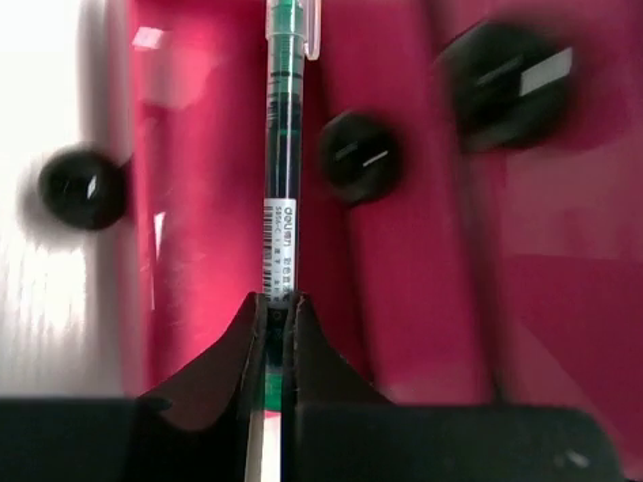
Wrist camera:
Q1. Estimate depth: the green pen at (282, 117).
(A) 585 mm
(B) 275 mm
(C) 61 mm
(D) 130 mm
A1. (D)

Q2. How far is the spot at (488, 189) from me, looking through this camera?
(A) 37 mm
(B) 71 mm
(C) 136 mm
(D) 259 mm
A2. (C)

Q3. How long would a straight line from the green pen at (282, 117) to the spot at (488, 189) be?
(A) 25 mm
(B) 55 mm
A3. (B)

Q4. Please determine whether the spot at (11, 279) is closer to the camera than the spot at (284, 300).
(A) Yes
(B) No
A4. (B)

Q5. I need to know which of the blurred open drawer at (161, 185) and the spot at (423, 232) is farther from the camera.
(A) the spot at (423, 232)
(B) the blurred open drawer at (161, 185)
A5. (B)

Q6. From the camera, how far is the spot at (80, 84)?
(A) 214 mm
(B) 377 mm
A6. (A)

